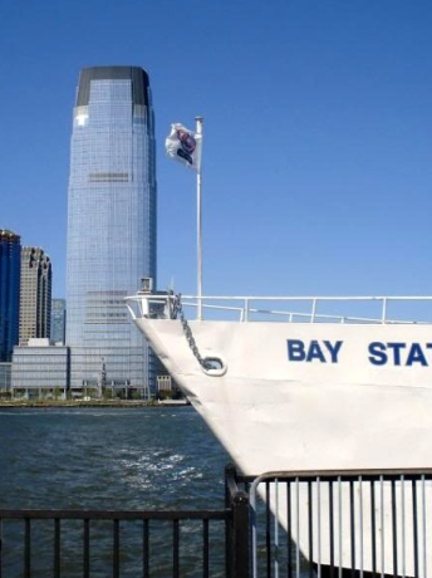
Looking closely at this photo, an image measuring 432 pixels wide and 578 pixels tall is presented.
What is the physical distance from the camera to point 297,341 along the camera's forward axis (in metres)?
10.3

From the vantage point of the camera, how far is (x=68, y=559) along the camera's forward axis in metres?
16.3

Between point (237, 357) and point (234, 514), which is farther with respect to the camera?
point (237, 357)

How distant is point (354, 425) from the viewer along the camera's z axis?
402 inches

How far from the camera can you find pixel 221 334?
10488mm

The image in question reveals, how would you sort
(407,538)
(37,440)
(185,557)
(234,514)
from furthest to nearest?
(37,440) → (185,557) → (407,538) → (234,514)

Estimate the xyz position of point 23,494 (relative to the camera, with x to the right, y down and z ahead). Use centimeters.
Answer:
(-612, 652, 2692)

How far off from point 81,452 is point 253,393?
39872 mm

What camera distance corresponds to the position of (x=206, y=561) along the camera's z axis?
19.8 ft

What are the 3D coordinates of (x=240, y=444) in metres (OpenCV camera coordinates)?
(0.30, 1.90, 10.41)

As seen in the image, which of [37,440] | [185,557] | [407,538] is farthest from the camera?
[37,440]

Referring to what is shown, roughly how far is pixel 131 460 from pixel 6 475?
30.0 feet

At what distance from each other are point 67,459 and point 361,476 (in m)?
38.7

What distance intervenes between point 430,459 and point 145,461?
1256 inches

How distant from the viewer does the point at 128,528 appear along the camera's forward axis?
18733 millimetres

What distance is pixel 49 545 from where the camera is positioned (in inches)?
691

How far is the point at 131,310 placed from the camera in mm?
11356

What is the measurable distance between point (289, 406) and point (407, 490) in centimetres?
167

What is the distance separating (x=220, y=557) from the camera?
645 inches

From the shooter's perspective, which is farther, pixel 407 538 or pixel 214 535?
pixel 214 535

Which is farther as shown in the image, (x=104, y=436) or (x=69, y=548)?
(x=104, y=436)

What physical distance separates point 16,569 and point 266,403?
23.6 feet

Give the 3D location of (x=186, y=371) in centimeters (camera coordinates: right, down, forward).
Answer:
(-37, 102, 1049)
